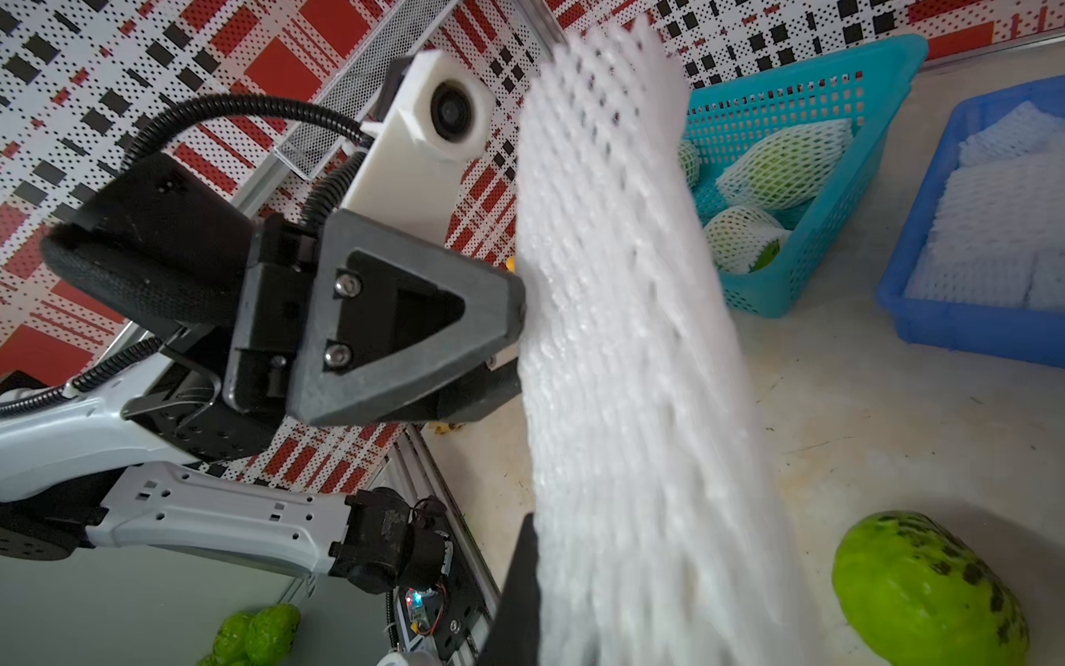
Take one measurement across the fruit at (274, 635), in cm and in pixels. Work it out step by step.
Physical size ≈ 7.7 cm
Edges: (248, 628), (293, 640)
Apparent size = √((293 - 248)² + (640 - 628)²) = 47 px
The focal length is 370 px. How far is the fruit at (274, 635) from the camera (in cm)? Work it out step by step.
Depth = focal length × physical size / apparent size = 370 × 7.7 / 47 = 60.6 cm
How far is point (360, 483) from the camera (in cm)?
73.9
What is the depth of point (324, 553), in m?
0.374
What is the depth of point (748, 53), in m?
0.565
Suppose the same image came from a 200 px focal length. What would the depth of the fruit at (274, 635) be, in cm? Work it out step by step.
Depth = focal length × physical size / apparent size = 200 × 7.7 / 47 = 32.8 cm
